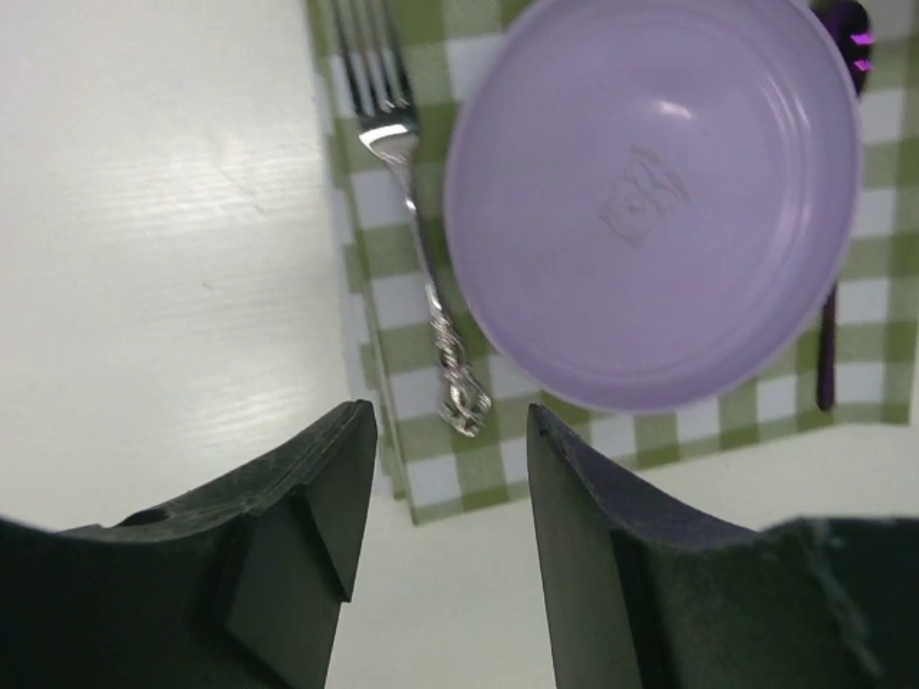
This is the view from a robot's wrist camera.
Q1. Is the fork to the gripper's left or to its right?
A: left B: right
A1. A: left

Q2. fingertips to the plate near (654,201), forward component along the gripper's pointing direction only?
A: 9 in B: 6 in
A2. B: 6 in

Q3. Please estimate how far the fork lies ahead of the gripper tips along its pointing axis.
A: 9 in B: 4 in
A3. B: 4 in

